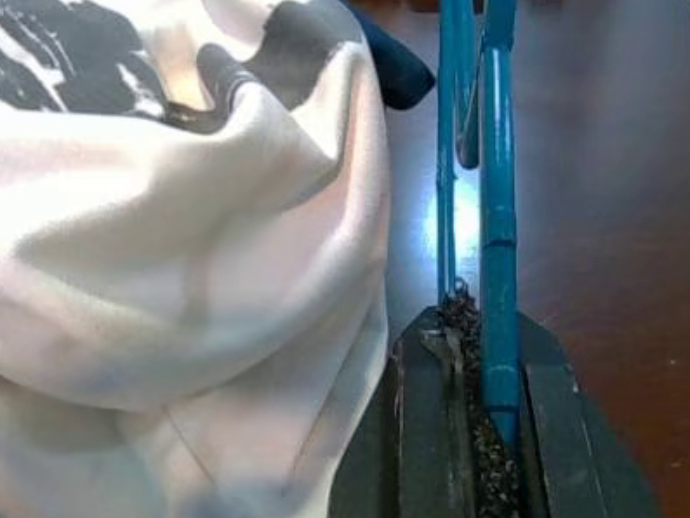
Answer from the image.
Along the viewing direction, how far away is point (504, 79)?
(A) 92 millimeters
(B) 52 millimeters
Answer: A
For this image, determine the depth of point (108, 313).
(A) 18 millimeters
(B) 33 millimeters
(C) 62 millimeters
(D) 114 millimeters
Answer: D
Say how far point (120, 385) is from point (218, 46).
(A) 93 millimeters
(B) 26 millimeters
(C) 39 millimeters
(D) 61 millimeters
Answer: A
